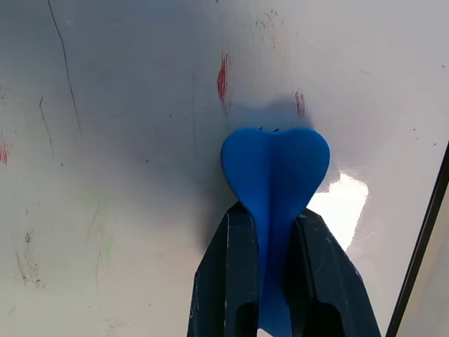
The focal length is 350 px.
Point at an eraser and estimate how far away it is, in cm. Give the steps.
Location: (275, 168)
Edge pixels: (275, 131), (275, 336)
Span in the image = 336 - 131 = 205 px
True span ≈ 6.7 cm
Distance from the camera = focal length * true span / span in the image = 350 * 6.7 / 205 = 11.4 cm
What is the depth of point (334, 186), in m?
0.148
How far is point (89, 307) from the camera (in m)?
0.151
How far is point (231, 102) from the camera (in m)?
0.123
